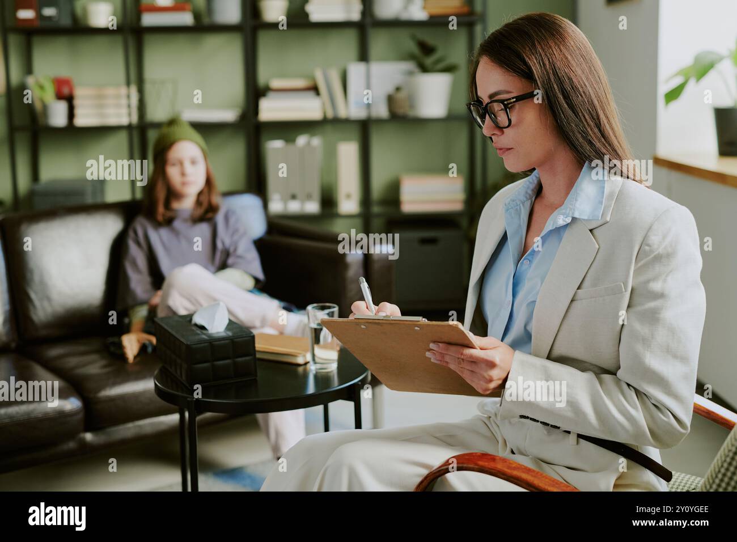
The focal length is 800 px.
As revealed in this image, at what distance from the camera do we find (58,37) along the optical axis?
14.1ft

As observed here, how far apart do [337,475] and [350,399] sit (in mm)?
584

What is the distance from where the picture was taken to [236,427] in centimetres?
288

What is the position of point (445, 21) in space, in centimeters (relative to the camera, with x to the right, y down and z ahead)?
(38, -124, 399)

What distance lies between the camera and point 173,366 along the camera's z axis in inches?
75.2

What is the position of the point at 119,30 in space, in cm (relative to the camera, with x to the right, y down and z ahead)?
(-128, -124, 414)

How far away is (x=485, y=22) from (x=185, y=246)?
2071 mm

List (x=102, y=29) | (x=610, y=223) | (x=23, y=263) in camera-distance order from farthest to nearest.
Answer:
(x=102, y=29), (x=23, y=263), (x=610, y=223)

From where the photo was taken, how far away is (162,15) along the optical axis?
13.4 ft

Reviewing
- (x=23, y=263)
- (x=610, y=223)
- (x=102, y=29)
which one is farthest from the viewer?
(x=102, y=29)

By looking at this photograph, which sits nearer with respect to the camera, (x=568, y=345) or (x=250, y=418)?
(x=568, y=345)

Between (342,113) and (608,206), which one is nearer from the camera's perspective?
(608,206)

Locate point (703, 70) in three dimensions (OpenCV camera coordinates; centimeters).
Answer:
(122, -73, 294)

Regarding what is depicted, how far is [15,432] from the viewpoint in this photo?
217 cm

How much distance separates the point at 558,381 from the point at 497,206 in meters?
0.45

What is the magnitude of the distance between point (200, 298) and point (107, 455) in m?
0.62

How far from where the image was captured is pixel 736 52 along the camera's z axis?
291 centimetres

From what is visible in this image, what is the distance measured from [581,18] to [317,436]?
11.2ft

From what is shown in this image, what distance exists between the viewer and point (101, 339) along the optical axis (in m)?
2.75

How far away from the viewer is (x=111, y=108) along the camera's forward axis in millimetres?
4109

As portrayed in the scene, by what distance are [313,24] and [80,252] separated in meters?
1.84

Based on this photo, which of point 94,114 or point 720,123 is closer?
point 720,123

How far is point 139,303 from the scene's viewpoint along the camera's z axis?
2.75 m
